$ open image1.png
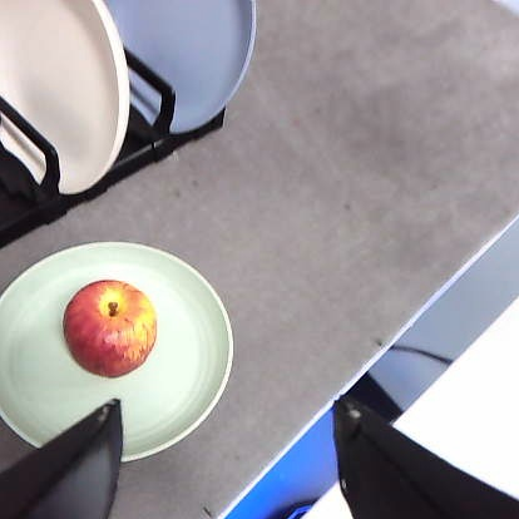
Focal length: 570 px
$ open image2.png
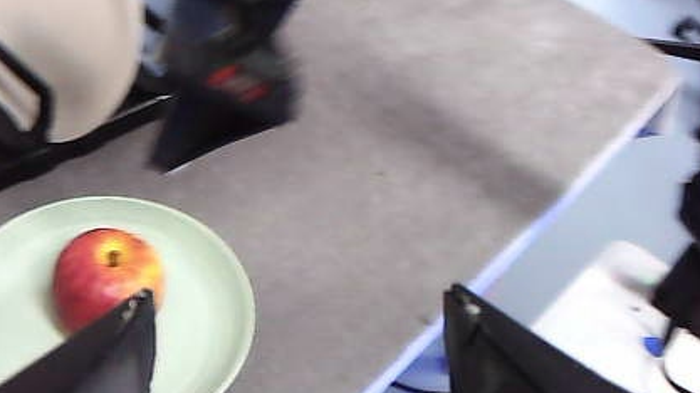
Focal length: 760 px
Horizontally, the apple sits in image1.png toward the left.
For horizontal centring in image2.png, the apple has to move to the right.
